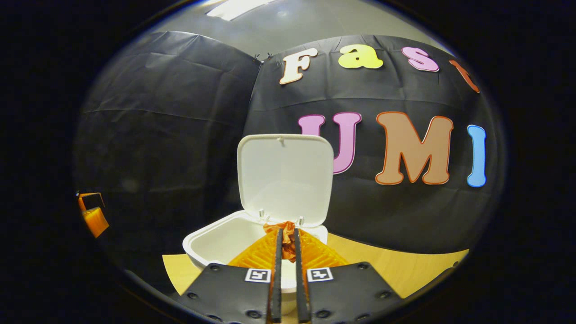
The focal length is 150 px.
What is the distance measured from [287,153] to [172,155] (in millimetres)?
898

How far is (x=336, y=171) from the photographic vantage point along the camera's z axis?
63.9cm

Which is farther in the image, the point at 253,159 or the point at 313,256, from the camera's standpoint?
the point at 253,159

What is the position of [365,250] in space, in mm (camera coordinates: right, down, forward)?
(327, 337, 457)

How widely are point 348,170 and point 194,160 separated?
3.074 ft

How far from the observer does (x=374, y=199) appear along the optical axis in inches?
20.62

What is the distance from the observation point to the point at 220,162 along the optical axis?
95.7 cm

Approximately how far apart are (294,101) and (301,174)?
633 mm

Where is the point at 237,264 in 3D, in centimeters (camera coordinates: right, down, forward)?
(-2.9, 6.4, 7.5)

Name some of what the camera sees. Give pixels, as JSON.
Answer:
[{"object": "crumpled paper", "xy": [286, 226]}, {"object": "open bin", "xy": [216, 240]}]

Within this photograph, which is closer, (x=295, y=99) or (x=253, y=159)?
(x=253, y=159)

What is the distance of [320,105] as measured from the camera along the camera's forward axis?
2.075 feet

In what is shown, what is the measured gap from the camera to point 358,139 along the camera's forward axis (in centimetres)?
54.5

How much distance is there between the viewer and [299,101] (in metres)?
0.697

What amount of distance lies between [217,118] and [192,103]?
0.232 metres

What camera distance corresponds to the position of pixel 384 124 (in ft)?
1.477

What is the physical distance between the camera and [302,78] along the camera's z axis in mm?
659

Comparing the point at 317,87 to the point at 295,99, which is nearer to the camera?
the point at 317,87
